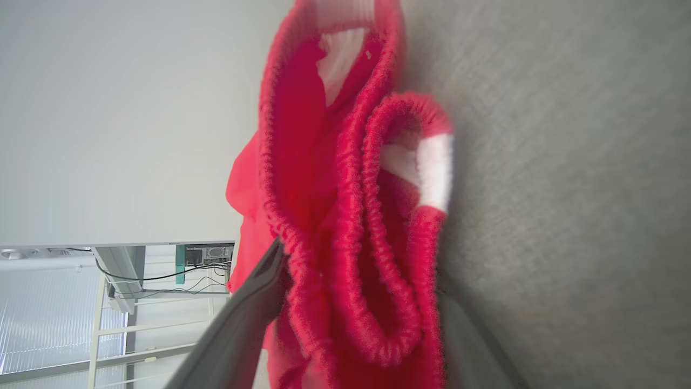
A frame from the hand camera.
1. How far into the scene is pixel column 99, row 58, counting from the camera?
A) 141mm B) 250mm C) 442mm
C)
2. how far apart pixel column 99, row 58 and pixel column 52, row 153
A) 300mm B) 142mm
A)
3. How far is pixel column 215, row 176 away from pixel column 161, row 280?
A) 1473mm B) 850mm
B)
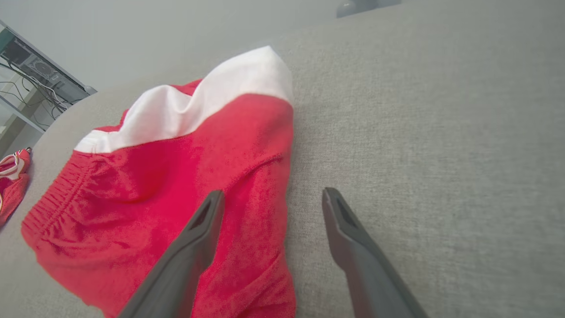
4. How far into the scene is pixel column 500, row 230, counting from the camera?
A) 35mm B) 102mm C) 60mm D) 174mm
B)
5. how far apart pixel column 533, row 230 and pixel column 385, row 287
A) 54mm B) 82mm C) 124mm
B)
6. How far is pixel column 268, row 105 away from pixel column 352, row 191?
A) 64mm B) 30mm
A)
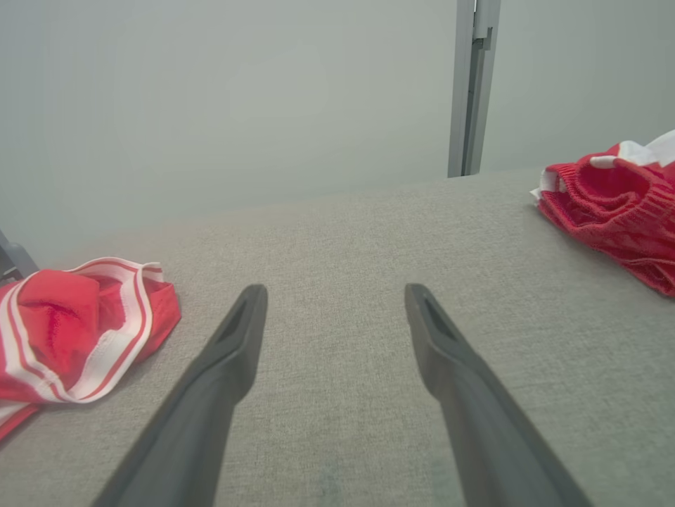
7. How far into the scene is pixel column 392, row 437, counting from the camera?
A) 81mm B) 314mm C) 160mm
C)
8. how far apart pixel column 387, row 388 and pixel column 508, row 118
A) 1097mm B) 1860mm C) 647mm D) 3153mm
C)
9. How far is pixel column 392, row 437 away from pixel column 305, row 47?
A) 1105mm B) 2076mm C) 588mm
C)
